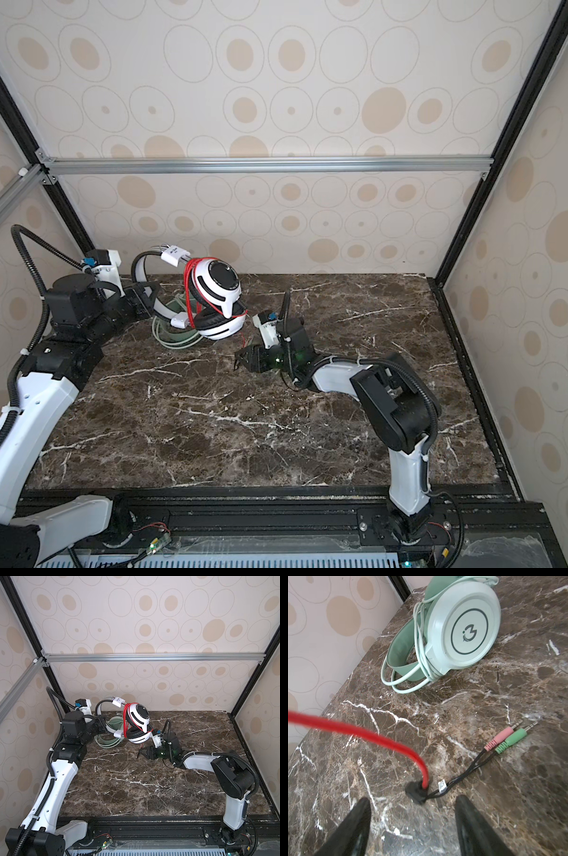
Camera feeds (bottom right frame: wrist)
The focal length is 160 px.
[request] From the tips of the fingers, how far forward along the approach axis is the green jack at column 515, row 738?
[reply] 74 millimeters
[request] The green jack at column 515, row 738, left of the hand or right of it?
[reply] right
